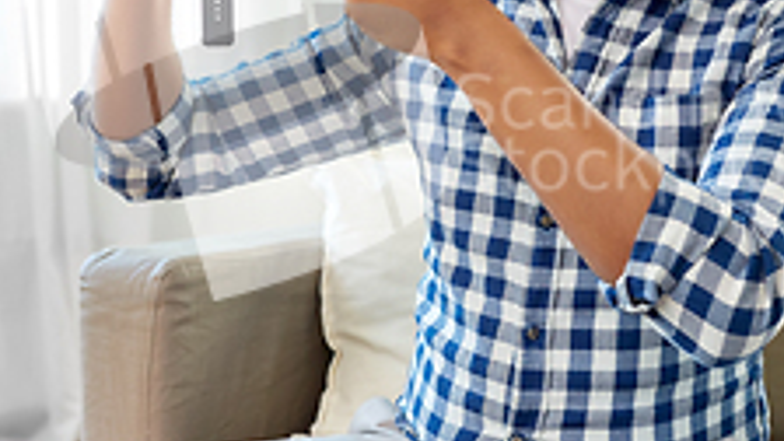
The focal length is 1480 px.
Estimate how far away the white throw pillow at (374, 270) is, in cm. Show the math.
Endpoints: (358, 154), (346, 431)
Actual size ≈ 31.2 cm
Apparent size = √((358 − 346)² + (431 − 154)²) = 277 px
Distance = focal length × actual size ÷ apparent size = 1480 × 31.2 ÷ 277 = 166.7 cm
